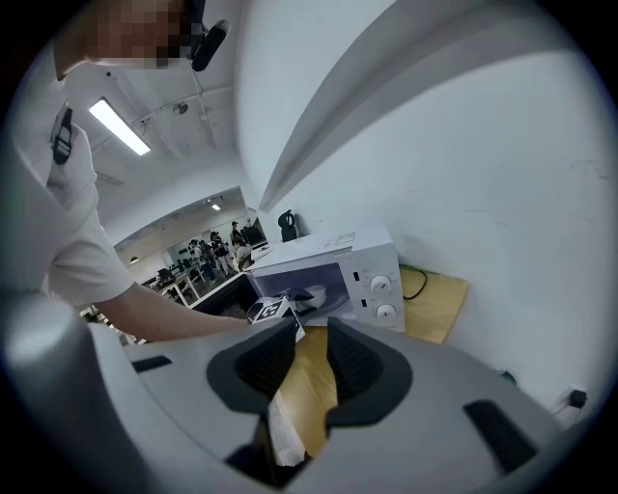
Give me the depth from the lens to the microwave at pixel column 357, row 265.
10.7 inches
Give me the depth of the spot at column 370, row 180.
22.3 inches
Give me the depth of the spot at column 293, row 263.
14.3 inches
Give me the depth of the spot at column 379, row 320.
11.8 inches
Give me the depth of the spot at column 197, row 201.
104.0 inches
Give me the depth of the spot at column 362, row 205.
26.5 inches
